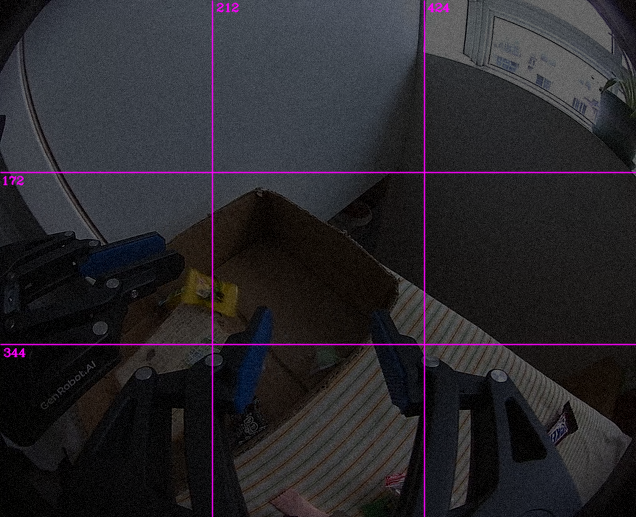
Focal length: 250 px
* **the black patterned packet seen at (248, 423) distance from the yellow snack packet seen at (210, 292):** 109 mm
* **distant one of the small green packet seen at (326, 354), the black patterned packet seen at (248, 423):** the small green packet
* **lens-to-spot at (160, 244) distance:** 129 mm
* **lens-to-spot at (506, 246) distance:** 492 mm
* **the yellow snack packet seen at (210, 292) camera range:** 187 mm
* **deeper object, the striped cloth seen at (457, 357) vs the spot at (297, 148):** the spot at (297, 148)
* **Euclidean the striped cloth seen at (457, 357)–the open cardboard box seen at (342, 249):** 142 mm
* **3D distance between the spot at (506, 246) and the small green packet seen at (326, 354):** 574 mm
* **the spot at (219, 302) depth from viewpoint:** 185 mm
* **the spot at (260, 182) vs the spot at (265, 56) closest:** the spot at (265, 56)
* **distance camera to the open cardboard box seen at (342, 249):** 191 mm
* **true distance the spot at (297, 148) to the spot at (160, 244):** 239 mm
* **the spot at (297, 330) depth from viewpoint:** 199 mm
